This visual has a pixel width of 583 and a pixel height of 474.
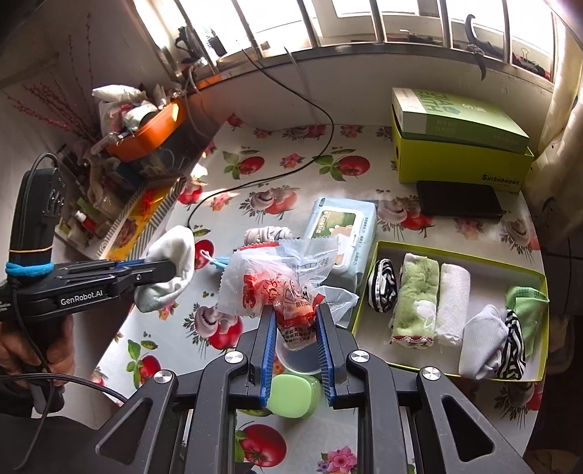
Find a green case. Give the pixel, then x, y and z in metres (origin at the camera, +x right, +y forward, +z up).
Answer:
(292, 396), at (0.000, 0.200, -0.163)

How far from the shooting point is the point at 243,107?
57.1cm

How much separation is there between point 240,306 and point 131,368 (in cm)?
40.9

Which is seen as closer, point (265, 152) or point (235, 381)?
point (235, 381)

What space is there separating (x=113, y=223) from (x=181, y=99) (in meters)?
0.474

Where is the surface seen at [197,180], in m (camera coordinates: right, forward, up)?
(-0.232, 0.540, 0.143)

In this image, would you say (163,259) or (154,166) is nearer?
(163,259)

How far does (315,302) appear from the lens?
12.9cm

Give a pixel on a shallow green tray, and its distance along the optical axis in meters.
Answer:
[381, 255], 0.307 meters

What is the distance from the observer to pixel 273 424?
232mm

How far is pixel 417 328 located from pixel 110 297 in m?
0.289

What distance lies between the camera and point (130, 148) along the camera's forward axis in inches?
20.84

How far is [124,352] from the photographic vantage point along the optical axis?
353 millimetres

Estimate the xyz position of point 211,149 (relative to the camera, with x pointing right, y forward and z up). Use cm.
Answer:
(-20.7, 55.8, 23.1)

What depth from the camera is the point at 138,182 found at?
0.681 m

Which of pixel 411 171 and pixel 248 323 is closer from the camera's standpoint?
pixel 248 323

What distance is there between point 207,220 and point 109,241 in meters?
0.425

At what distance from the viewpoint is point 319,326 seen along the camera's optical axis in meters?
0.102

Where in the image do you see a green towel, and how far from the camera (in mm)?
[414,300], 236 mm

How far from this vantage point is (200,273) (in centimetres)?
41.2
